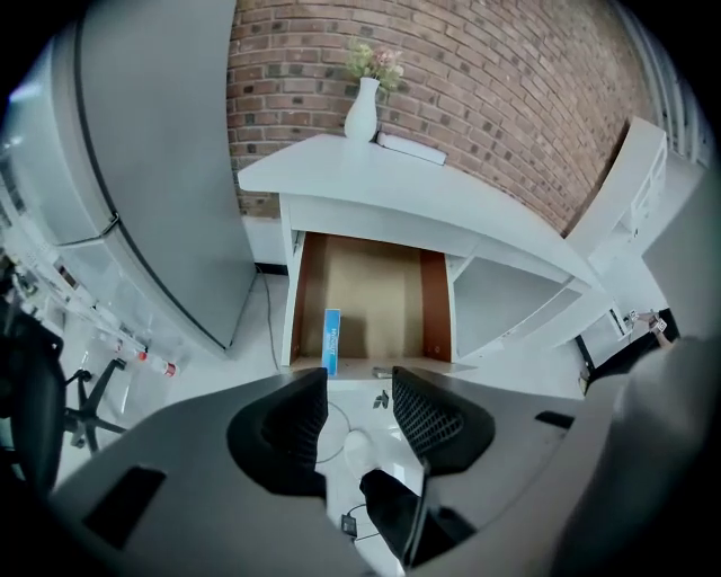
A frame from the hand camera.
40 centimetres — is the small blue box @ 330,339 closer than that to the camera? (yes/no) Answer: Yes.
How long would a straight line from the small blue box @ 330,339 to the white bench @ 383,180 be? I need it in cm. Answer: 22.5 centimetres.
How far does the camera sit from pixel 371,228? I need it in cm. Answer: 21.9 centimetres.
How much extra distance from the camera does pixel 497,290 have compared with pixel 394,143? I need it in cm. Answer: 28.4 centimetres.
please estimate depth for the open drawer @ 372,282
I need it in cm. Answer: 40.9 centimetres.
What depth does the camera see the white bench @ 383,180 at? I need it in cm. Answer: 20.2 centimetres.
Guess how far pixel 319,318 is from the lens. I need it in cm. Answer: 37.0 centimetres.
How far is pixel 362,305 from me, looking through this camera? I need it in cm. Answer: 39.3 centimetres.
